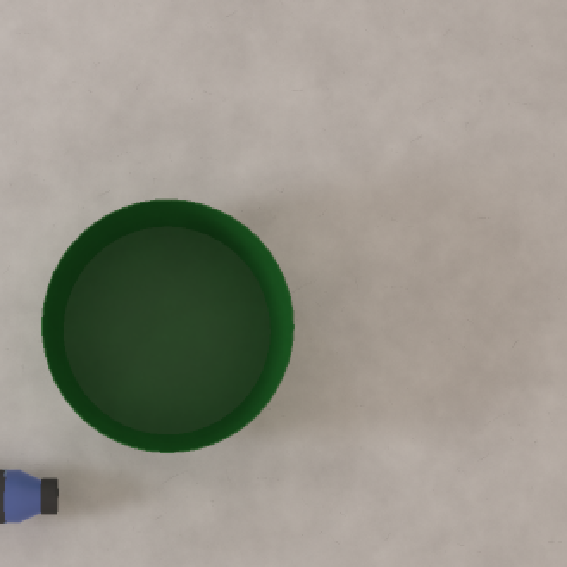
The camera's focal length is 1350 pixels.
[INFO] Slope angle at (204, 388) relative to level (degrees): 0
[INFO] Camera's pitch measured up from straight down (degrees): 7
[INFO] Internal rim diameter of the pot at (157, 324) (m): 0.204
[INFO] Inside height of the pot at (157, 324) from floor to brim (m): 0.105
